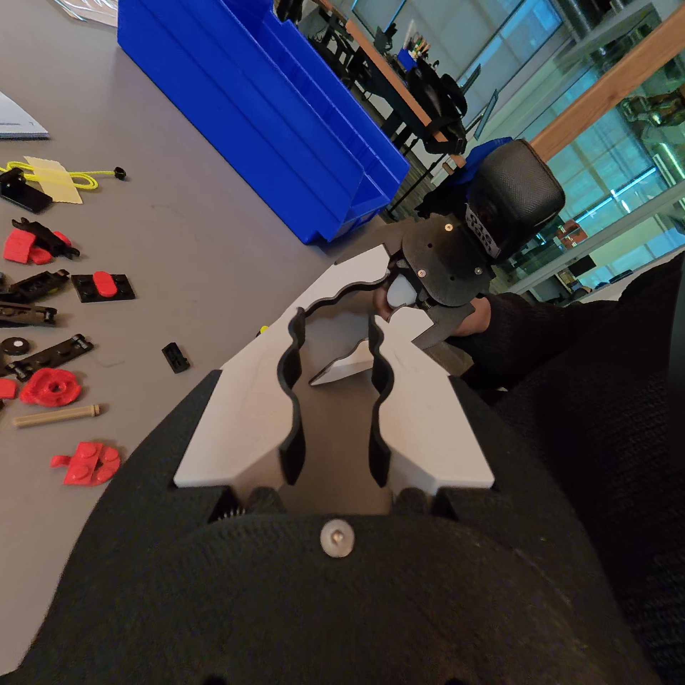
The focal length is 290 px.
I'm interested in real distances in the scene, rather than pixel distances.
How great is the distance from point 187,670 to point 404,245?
0.733 feet

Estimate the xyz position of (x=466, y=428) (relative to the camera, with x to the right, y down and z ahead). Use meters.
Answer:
(0.032, 0.023, 0.075)

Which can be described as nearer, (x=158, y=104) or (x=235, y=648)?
(x=235, y=648)

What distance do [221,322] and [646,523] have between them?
27.4 centimetres

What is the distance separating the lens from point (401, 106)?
1314 millimetres

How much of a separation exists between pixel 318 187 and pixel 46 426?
26.0 centimetres

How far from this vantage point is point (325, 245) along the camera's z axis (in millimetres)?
347

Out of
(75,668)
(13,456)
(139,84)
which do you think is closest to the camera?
(75,668)

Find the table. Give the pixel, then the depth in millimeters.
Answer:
[192,237], 222 millimeters

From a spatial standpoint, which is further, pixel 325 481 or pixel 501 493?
pixel 325 481

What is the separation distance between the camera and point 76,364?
13.7 cm

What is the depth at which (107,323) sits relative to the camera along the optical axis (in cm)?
15.4

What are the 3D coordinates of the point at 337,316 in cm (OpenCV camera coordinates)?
(-0.5, -2.6, 29.1)

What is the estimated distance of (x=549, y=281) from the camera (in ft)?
13.39

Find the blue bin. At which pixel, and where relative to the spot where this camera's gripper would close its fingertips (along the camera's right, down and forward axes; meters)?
(259,111), offset (-0.075, -0.195, 0.107)

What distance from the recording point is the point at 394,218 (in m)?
3.06

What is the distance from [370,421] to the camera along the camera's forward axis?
245mm

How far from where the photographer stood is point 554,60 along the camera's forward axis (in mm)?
4561

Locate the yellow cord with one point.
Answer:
(74, 179)

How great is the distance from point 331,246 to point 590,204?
6.55 meters
